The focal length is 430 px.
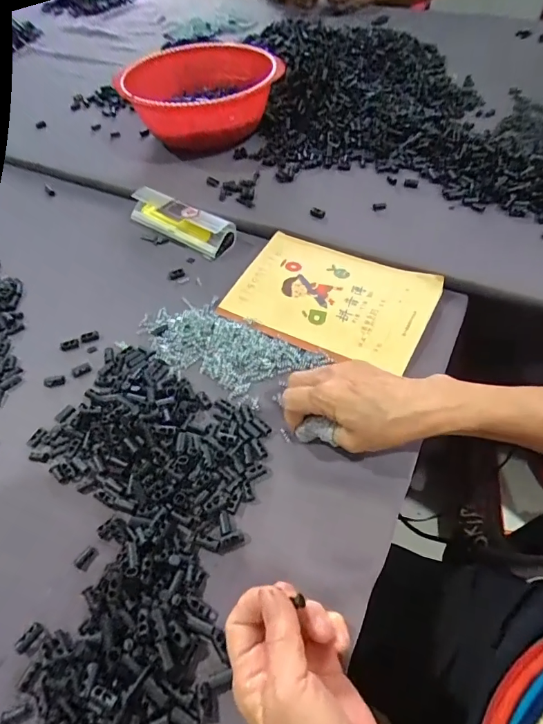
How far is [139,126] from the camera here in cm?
71.6

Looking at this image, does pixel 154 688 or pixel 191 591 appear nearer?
pixel 154 688

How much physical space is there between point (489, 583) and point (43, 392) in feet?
1.51

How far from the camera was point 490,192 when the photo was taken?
21.40 inches

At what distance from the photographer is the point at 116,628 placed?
28.9 cm

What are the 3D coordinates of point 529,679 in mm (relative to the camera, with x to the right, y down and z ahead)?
(177, 218, 294)

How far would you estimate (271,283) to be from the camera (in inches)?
19.21

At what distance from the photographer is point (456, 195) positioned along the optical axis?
1.815ft

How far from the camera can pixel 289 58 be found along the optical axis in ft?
2.27

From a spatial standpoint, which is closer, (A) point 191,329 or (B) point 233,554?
(B) point 233,554

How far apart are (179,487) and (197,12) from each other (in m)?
1.22

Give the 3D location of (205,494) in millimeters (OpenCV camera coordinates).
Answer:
(-53, 108, 347)

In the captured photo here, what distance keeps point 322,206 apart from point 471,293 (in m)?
0.21

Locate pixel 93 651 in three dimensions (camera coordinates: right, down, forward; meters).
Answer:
(-0.117, 0.190, 0.282)

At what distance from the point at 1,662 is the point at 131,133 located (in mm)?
728

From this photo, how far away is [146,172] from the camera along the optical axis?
2.110ft

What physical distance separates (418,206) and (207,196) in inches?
11.21

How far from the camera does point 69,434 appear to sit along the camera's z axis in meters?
0.39

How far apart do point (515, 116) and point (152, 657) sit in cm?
85.3

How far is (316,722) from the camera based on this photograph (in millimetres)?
210

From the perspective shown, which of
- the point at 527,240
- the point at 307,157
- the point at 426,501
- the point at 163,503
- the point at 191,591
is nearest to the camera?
the point at 191,591

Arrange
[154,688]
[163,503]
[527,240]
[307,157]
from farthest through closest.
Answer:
[307,157] > [527,240] > [163,503] > [154,688]

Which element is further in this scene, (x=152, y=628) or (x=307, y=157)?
(x=307, y=157)
